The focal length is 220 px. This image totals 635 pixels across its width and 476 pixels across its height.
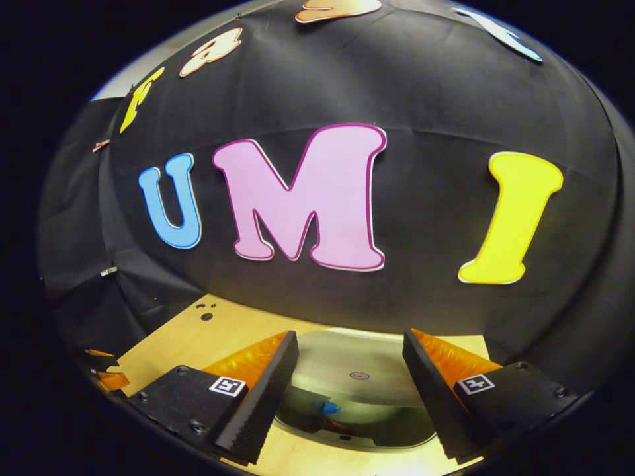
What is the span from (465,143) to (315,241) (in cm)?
34.2

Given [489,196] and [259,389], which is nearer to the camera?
[259,389]

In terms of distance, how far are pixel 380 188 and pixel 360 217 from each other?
68 mm

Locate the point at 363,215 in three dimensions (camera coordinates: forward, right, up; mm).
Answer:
(361, 79, 44)

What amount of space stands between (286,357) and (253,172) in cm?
37.4

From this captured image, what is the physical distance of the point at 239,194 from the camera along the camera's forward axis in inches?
16.72

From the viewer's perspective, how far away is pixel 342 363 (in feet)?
0.470

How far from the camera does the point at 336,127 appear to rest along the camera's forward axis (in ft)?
0.991

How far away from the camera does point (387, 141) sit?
0.944 ft

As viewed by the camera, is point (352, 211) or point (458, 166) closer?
point (458, 166)

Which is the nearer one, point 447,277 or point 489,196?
point 489,196

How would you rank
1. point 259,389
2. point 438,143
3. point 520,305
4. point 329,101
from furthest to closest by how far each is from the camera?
point 520,305, point 329,101, point 438,143, point 259,389

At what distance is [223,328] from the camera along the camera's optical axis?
663 millimetres

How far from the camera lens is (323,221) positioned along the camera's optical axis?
0.393 meters

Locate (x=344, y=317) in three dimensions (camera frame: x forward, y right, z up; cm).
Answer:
(55.7, 7.0, -25.0)

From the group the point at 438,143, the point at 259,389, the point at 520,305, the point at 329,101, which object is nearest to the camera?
the point at 259,389

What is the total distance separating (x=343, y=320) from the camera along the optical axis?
572mm

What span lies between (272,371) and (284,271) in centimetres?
42.3

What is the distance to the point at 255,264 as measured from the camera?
1.748ft

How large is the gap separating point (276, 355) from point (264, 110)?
1.372ft

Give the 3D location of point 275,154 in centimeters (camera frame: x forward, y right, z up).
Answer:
(35.9, -8.1, 17.3)

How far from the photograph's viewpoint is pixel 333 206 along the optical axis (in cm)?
37.1

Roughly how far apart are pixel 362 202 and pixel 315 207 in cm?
8.5
